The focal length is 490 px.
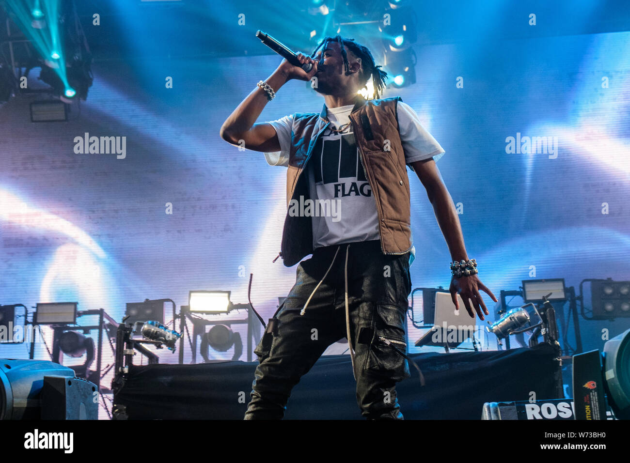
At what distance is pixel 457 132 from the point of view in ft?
20.5

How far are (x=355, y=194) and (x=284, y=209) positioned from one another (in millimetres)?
4009

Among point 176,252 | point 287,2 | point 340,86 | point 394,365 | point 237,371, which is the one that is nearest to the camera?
point 394,365

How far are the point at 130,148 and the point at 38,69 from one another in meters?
1.76

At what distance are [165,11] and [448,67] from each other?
3340 millimetres

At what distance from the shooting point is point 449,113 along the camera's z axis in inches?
244

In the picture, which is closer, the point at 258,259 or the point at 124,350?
the point at 124,350

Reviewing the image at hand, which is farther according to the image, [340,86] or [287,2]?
[287,2]

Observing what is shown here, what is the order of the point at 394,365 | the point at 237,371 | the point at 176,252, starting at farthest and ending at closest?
the point at 176,252 > the point at 237,371 > the point at 394,365

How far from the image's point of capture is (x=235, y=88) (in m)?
6.09

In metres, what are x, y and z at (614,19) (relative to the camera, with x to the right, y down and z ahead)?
(3.39, -2.40, 5.60)

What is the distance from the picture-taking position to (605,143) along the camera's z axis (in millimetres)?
5910

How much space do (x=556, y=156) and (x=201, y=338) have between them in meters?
4.96

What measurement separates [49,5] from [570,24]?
568 cm

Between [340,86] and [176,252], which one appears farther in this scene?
[176,252]

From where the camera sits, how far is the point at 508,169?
622cm

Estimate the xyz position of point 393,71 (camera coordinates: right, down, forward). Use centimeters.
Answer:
(94, -190, 589)

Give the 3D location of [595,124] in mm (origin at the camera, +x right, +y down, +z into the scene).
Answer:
(3315, -1261, 5840)

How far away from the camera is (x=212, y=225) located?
623 cm

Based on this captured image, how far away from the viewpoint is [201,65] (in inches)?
239

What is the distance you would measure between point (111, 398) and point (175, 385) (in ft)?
11.5

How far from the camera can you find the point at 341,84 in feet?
7.20

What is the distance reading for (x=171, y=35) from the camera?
5.61m
